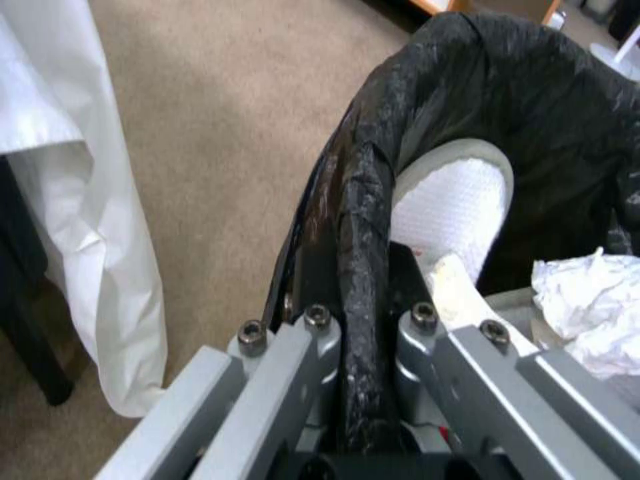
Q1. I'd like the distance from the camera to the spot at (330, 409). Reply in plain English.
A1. Looking through the camera, the spot at (330, 409) is about 9 centimetres away.

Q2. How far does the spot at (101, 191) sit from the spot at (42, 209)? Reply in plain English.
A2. From the spot at (42, 209) to the spot at (101, 191) it is 4 centimetres.

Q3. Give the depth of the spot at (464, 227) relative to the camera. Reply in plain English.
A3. Looking through the camera, the spot at (464, 227) is about 19 centimetres away.

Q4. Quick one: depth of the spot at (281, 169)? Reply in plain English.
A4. The distance from the camera to the spot at (281, 169) is 75 centimetres.

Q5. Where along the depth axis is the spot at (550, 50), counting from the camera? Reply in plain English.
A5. The spot at (550, 50) lies at roughly 15 centimetres from the camera.

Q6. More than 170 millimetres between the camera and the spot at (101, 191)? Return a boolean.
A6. True

